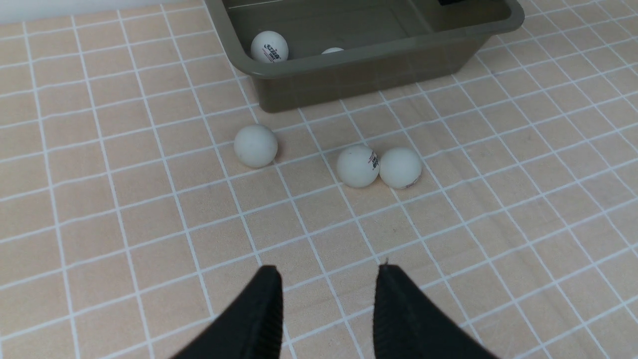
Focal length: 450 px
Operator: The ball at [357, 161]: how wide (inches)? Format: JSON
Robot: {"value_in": 1.5}
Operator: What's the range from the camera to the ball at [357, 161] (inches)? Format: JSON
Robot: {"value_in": 15.8}
